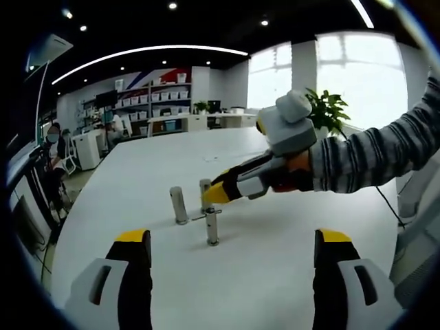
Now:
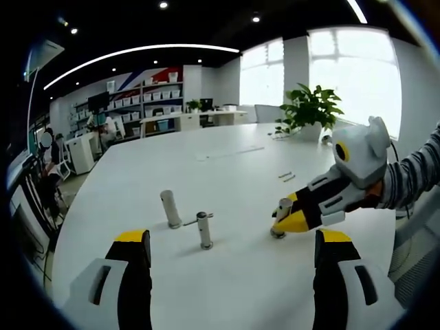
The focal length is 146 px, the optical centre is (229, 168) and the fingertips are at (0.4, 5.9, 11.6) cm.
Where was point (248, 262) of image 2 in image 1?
[254, 258]
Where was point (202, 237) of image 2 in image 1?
[209, 233]
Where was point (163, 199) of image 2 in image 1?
[172, 195]
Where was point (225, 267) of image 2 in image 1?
[230, 263]
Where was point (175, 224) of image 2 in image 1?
[182, 220]
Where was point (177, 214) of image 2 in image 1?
[184, 210]
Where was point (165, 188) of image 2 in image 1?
[174, 184]
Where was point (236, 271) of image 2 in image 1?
[241, 267]
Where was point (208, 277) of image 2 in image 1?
[214, 272]
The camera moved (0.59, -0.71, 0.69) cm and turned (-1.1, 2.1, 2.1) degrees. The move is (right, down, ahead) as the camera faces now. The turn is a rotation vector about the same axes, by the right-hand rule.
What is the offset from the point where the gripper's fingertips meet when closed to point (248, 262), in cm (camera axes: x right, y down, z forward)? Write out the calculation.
Same point in image 1: (254, 258)
Lens distortion: too large to triangulate
Estimated depth ≈ 16.4 cm
Right of the camera ≈ 2.6 cm
Down from the camera ≈ 12.5 cm
From the fingertips = (right, down, depth) − fingertips = (2.6, 12.5, 16.4) − (0.4, 5.9, 11.6) = (2.2, 6.6, 4.8) cm
Is that point where the fingertips would close? no
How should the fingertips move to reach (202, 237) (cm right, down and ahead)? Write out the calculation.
Same point in image 1: (209, 233)
Lens distortion: small
With the camera's turn undone = (209, 233) rotated by (1.1, -2.1, -2.1) degrees = (206, 231)
Disparity in y = 231 − 237 = -6 px, too small to triangulate
Estimated depth ≈ 17.5 cm
Right of the camera ≈ -3.5 cm
Down from the camera ≈ 9.1 cm
From the fingertips = (right, down, depth) − fingertips = (-3.5, 9.1, 17.5) − (0.4, 5.9, 11.6) = (-3.9, 3.2, 5.9) cm
Is that point where the fingertips would close? no
